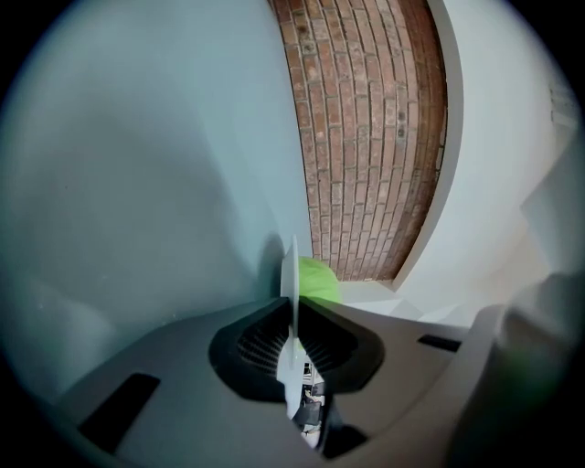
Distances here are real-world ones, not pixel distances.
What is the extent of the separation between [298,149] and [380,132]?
13.80 inches

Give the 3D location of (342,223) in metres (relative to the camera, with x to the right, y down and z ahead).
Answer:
(0.269, -0.045, 0.719)

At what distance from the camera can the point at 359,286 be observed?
3.290ft

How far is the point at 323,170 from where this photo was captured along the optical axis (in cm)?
56.4

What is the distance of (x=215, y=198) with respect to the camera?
84 millimetres

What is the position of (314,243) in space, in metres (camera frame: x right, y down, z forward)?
(0.136, 0.073, 0.831)

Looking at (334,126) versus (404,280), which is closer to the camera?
(334,126)

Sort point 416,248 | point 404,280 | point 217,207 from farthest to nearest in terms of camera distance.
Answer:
point 404,280 > point 416,248 > point 217,207

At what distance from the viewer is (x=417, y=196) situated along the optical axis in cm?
55.1

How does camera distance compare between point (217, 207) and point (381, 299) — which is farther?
point (381, 299)

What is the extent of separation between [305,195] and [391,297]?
100.4 centimetres

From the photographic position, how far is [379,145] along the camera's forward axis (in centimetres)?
45.9

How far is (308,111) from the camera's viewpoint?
0.42 metres

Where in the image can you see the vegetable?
[317, 279]

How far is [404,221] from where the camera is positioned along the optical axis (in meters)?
0.65

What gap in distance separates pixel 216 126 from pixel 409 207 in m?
0.85

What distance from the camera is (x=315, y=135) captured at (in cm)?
48.0

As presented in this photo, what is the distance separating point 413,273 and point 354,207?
0.64 meters
